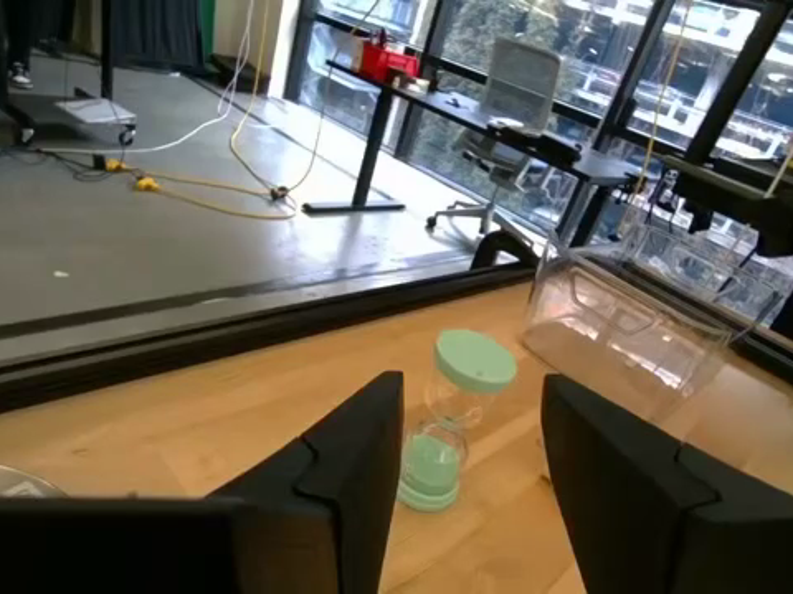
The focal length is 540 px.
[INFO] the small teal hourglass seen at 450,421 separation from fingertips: 18 centimeters
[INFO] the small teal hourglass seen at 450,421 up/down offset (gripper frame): 10 centimeters down
